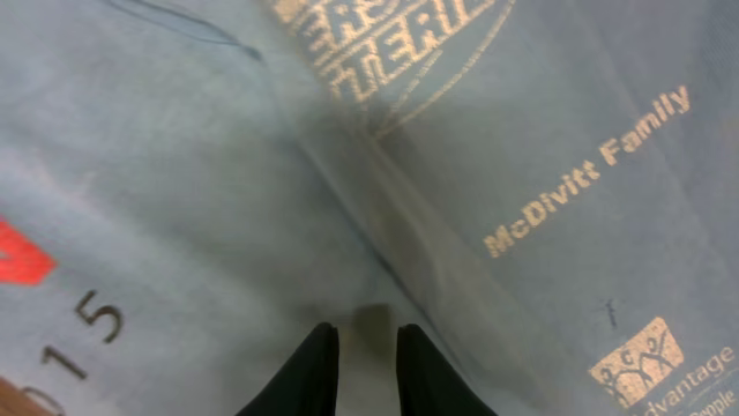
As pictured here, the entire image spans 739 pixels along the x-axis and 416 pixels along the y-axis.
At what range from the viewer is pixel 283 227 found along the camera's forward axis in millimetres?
110

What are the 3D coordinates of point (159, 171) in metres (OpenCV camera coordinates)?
(-0.059, -0.010, 0.106)

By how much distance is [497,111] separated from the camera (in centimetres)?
11.2

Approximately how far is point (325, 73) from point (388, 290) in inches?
2.64

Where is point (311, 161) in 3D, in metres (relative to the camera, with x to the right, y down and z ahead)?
(-0.016, -0.013, 0.110)

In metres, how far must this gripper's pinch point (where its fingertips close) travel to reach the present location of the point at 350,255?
0.027

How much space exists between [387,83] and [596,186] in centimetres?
7.1

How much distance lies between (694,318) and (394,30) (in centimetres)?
12.9

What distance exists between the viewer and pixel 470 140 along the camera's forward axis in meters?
0.113

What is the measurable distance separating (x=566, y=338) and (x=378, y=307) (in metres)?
0.060

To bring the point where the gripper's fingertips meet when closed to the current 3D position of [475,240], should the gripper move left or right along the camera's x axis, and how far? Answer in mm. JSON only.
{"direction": "right", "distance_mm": 33}

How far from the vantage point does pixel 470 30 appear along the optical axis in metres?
0.111

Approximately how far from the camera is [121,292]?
106 mm

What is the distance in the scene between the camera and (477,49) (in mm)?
111

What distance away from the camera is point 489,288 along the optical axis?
0.114 meters

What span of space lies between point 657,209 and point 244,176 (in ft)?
0.414

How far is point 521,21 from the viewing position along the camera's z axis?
4.37 inches

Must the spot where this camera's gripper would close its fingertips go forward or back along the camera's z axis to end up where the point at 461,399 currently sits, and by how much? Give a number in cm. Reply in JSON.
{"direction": "back", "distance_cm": 3.7}

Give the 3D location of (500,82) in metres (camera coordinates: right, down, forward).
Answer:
(0.040, -0.037, 0.112)

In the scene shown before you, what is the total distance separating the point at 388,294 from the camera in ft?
0.373

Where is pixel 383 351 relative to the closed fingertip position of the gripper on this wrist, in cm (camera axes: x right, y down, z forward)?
(0.6, 1.0, 2.0)

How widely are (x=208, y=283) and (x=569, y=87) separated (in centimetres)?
12.2
